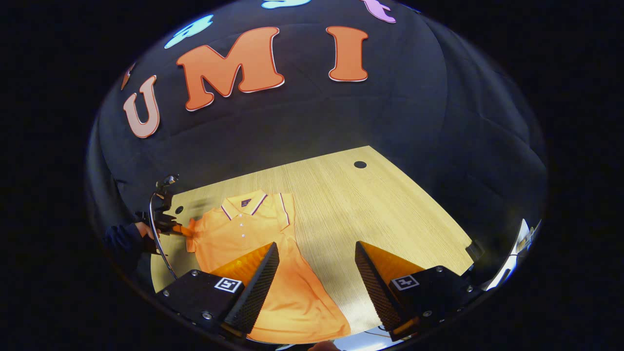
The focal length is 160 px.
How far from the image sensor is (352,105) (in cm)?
52.7

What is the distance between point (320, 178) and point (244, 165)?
1.060 ft

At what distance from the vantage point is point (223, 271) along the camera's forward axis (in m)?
0.08

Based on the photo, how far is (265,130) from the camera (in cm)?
52.9

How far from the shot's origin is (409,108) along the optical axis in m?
0.57

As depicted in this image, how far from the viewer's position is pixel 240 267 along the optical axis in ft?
0.30

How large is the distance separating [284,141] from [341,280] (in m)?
0.55

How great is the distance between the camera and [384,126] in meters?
0.64

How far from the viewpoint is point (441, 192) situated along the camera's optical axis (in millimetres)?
846

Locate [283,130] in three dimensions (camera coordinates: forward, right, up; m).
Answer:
(0.549, -0.107, 0.211)

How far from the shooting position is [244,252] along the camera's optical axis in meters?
0.34

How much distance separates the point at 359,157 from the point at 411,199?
0.32m

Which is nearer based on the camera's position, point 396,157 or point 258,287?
point 258,287

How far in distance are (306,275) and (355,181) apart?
14.97 inches

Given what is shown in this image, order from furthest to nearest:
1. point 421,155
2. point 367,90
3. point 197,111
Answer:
point 421,155 > point 367,90 > point 197,111

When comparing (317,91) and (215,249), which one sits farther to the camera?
(317,91)

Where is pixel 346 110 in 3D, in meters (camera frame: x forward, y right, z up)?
(0.541, 0.130, 0.307)

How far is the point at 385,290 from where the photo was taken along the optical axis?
62 mm

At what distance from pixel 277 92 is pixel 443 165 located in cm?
105.5

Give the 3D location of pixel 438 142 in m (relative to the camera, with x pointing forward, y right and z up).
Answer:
(0.678, 0.749, 0.255)

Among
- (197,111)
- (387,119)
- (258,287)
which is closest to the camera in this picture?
(258,287)

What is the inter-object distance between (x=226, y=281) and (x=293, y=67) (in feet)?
1.83

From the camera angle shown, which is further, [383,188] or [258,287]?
[383,188]
